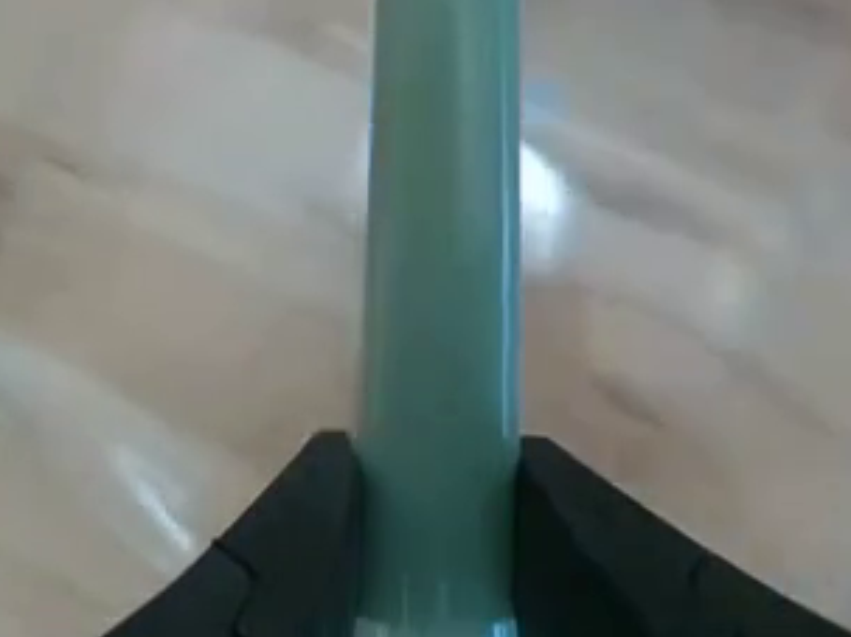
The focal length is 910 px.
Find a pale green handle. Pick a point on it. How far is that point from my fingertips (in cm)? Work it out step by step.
Where the fingertips would meet: pixel (434, 473), depth ≈ 10.9 cm
Pale green handle: pixel (442, 310), depth ≈ 9.3 cm
Ahead = object depth − fingertip depth = 9.3 − 10.9 = -1.6 cm
Right of the fingertips ≈ -0.1 cm
Down from the fingertips ≈ -1.9 cm
Distance = √(ahead² + right² + down²) = √((-1.6)² + (-0.1)² + (-1.9)²) = 2.5 cm
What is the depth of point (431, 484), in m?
0.09
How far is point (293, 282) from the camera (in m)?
0.19
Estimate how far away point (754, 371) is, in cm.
17.4
